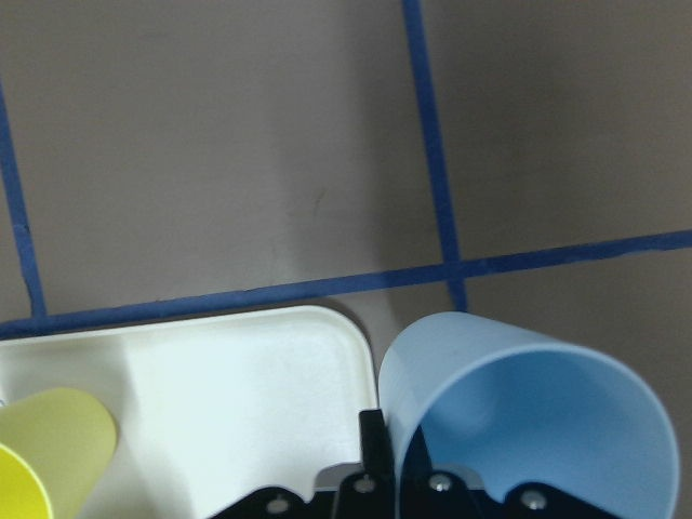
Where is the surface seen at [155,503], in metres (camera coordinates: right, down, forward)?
(-0.114, 0.143, 0.295)

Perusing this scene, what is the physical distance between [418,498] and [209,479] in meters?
0.22

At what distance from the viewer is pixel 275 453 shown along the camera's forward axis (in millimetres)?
292

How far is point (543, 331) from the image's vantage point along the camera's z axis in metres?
0.29

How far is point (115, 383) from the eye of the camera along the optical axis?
288 mm

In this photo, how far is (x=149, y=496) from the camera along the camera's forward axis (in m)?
0.29

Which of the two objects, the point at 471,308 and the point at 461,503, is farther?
the point at 471,308

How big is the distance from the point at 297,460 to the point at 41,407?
13.8 centimetres

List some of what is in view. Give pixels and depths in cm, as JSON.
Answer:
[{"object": "cup", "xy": [530, 423], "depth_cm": 20.3}]

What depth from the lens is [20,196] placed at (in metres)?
0.28

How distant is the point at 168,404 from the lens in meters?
0.29

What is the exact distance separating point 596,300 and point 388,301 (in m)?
0.12

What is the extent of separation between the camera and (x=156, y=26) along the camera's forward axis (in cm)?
27.3

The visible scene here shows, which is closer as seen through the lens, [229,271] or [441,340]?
[441,340]

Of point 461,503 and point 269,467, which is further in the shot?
point 269,467

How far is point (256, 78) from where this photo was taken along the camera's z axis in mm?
276

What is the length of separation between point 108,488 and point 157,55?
0.25 m

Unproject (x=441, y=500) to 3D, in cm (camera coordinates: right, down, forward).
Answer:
(2.0, 5.1, 10.7)
